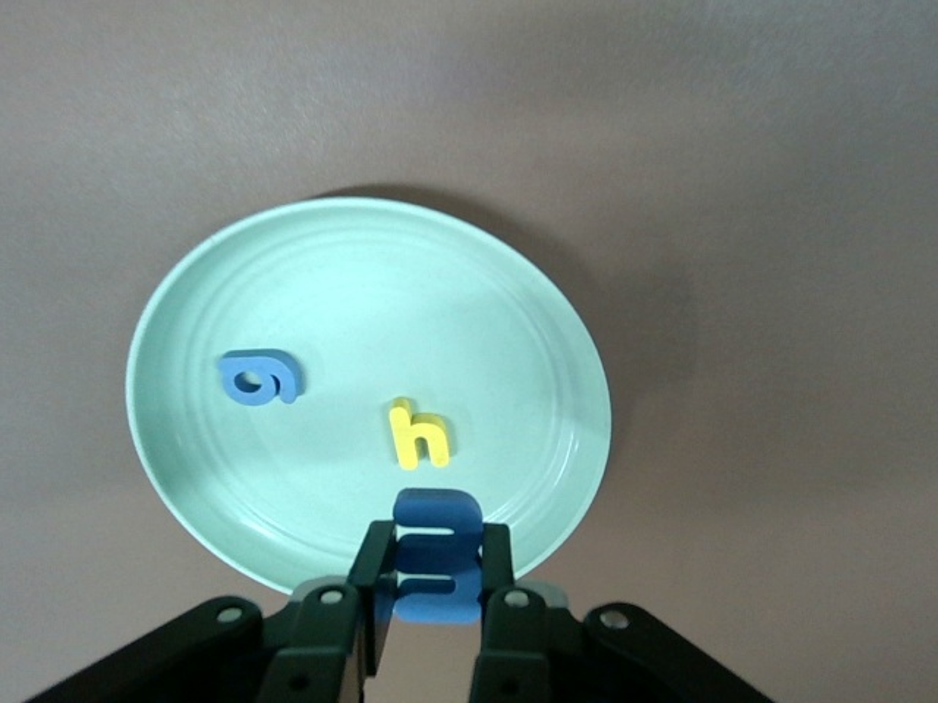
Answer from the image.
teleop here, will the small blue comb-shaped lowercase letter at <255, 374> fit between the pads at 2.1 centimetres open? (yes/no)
no
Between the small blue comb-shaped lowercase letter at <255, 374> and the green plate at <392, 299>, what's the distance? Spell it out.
seven centimetres
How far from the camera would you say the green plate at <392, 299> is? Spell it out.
twenty-three centimetres
